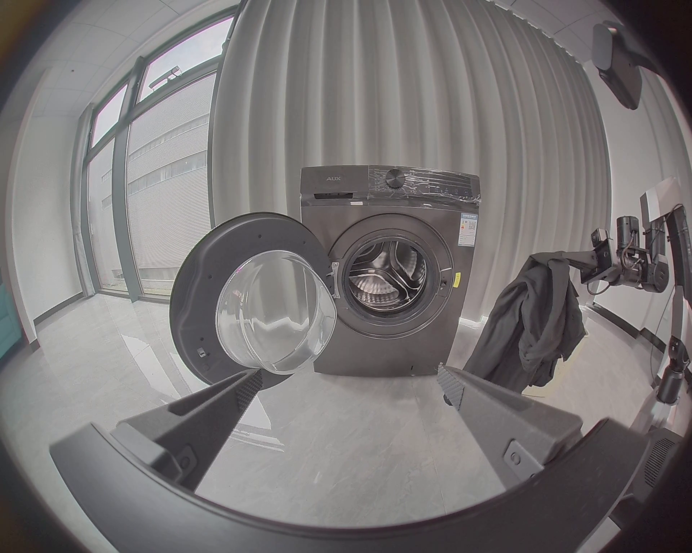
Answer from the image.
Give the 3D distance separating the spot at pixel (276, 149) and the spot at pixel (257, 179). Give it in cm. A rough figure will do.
Estimated: 19 cm.

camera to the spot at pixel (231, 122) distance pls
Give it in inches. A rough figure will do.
Approximately 30 in.

